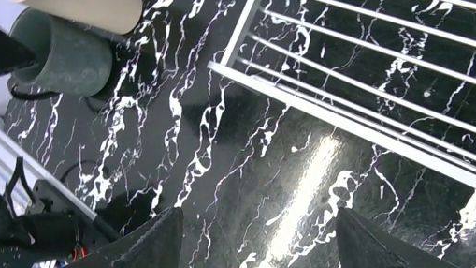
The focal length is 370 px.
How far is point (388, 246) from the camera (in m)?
0.098
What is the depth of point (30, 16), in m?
0.427
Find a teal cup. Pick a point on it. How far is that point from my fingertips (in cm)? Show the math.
Where the fingertips would meet: pixel (258, 215), depth ≈ 14.9 cm
Teal cup: pixel (75, 60), depth ≈ 42.3 cm
Ahead = object depth - fingertip depth = 42.3 - 14.9 = 27.4 cm
Right of the fingertips ≈ -21.7 cm
Down from the fingertips ≈ -14.4 cm
Straight-line distance = sqrt(ahead^2 + right^2 + down^2) = sqrt(27.4^2 + (-21.7)^2 + (-14.4)^2) = 37.8 cm
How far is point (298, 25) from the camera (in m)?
0.358
